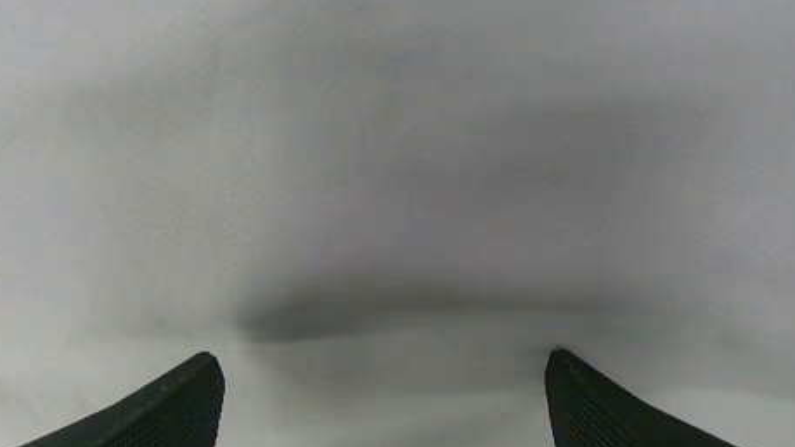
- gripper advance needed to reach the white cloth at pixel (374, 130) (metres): 0.024
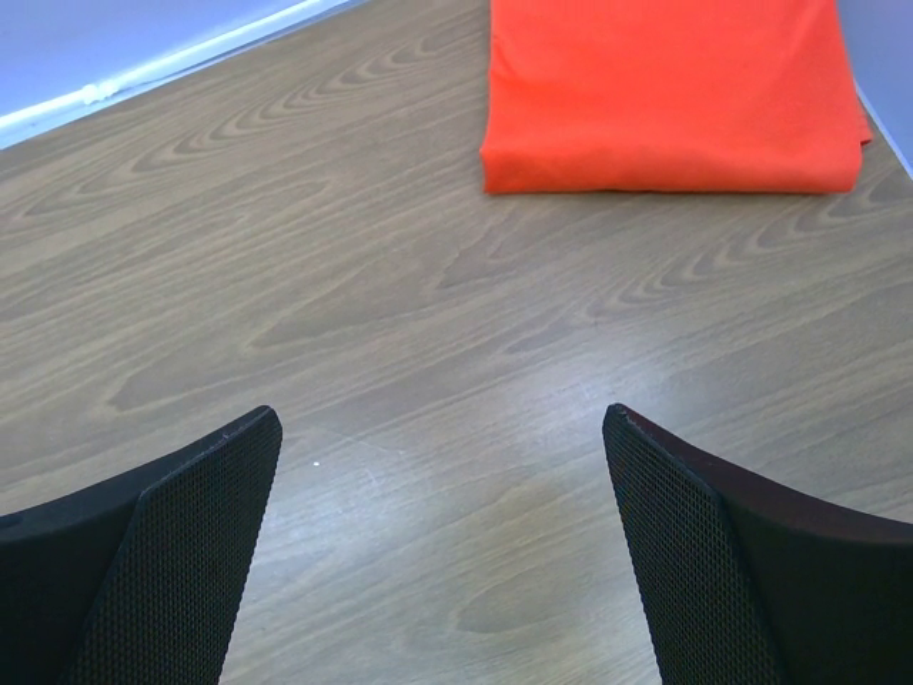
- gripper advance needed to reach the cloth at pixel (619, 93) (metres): 0.272
